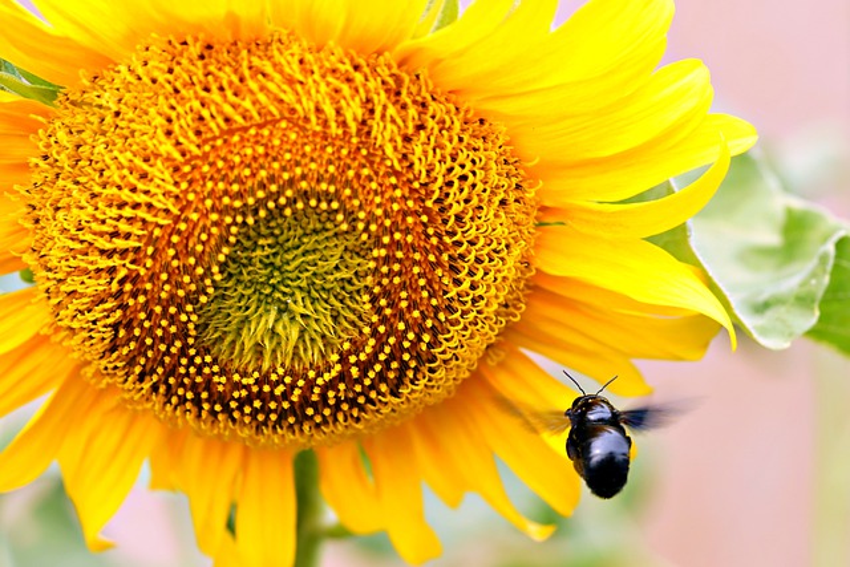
A grasp on the flower disc requires a jaw opening of about 11.3 centimetres.
Judging by eye, the flower disc is 39.4 centimetres from the camera.
The distance from the camera to the yellow petal seen at (x=642, y=162) is 39.4 centimetres.
As the crow flies, the flower disc seen at (x=275, y=237) to the yellow petal seen at (x=642, y=162) is 8.2 centimetres.
